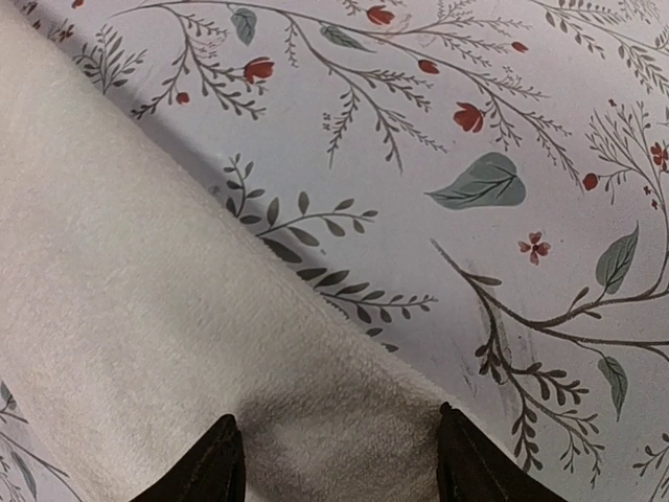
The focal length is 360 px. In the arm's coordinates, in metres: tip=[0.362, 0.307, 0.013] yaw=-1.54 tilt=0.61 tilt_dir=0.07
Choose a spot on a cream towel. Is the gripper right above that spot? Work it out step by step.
Cream towel: pixel (152, 321)
Going straight down, the gripper lands at: (341, 431)
Gap right in the picture ≈ -0.058 m
Gap up in the picture ≈ 0.032 m
Picture right, in the arm's axes = (cos(yaw), sin(yaw)) = (cos(-1.54), sin(-1.54)) = (0.031, -1.000)
Picture up, in the arm's axes = (-sin(yaw), cos(yaw)) = (1.000, 0.031)
Move = gap right · picture right + gap up · picture up = -0.058 · (0.031, -1.000) + 0.032 · (1.000, 0.031) = (0.030, 0.059) m
Goal = tip + move = (0.362, 0.307) + (0.030, 0.059) = (0.392, 0.366) m
Length of the move = √(0.030² + 0.059²) = 0.066 m
Lined up (within 0.02 m)? 0.066 ≥ 0.02, so no
